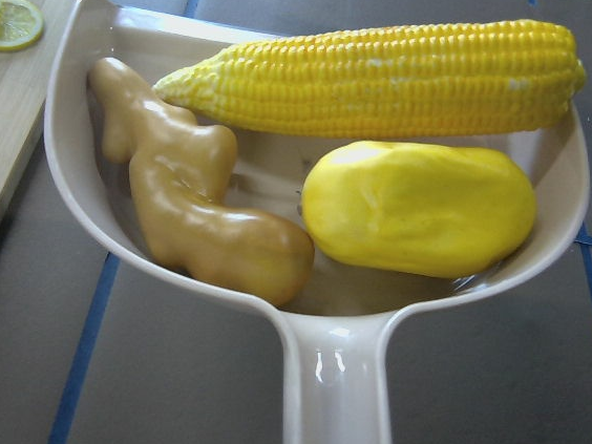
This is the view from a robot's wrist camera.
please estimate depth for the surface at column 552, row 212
7.9 inches.
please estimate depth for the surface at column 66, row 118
7.6 inches.
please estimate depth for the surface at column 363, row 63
8.0 inches.
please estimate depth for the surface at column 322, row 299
8.0 inches.
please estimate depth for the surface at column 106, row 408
11.7 inches.
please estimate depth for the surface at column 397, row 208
7.2 inches.
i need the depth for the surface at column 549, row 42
7.7 inches.
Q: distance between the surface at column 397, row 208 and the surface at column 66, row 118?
5.3 inches.
